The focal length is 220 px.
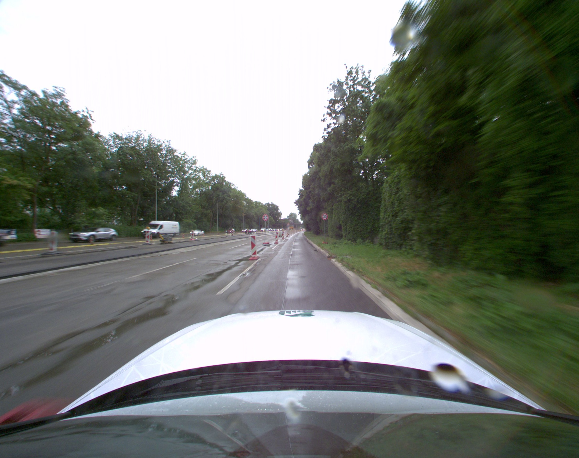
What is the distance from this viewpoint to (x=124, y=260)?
10.4 metres

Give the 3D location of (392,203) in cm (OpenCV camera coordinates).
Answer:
(536, -129, 1169)

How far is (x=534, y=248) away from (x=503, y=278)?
1000 mm

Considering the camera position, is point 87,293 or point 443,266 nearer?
point 87,293

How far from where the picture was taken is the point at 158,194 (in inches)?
1494

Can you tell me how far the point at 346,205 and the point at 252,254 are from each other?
12.4 m

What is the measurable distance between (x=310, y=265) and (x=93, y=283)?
284 inches

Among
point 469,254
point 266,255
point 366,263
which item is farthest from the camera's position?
point 266,255

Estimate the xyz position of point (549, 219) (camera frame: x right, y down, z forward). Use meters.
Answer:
(5.18, -0.17, 4.38)

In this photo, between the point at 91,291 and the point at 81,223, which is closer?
the point at 91,291

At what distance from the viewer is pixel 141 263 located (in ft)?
32.3

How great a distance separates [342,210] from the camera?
21.8 m

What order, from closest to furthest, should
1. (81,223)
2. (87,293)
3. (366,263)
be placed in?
(87,293) → (366,263) → (81,223)

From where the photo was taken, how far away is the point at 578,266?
4059mm

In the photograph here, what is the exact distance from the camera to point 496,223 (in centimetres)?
579

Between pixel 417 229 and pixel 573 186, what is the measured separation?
379cm

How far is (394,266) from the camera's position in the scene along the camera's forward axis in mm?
6965

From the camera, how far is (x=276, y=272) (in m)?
7.62

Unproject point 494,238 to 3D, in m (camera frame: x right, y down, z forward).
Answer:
(5.27, 0.27, 5.67)

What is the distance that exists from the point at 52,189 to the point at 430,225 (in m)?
32.7

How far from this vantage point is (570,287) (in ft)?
12.7

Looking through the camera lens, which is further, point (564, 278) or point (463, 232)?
point (463, 232)

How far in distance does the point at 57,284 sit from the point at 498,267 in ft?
38.1
